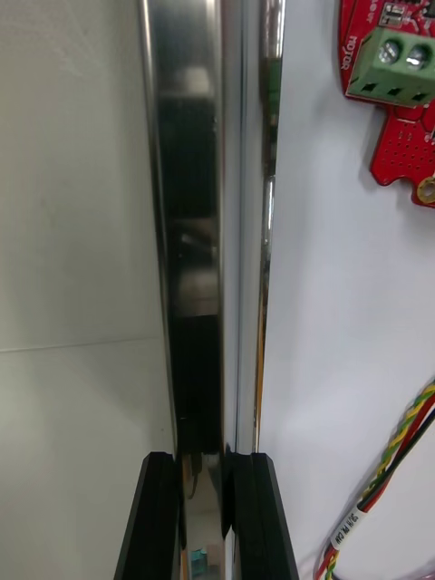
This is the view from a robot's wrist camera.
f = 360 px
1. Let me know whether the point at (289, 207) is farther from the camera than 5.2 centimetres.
yes
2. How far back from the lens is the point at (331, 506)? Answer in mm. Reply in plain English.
From the lens, the point at (331, 506) is about 135 millimetres away.
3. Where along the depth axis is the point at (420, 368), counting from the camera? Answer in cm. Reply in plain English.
The point at (420, 368) has a depth from the camera of 11.0 centimetres.
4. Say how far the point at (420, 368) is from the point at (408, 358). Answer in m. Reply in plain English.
The real-world distance between the point at (420, 368) and the point at (408, 358) is approximately 0.006 metres.
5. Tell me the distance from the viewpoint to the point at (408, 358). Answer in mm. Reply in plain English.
The depth of the point at (408, 358) is 109 millimetres.
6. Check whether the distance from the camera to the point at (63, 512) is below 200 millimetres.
yes
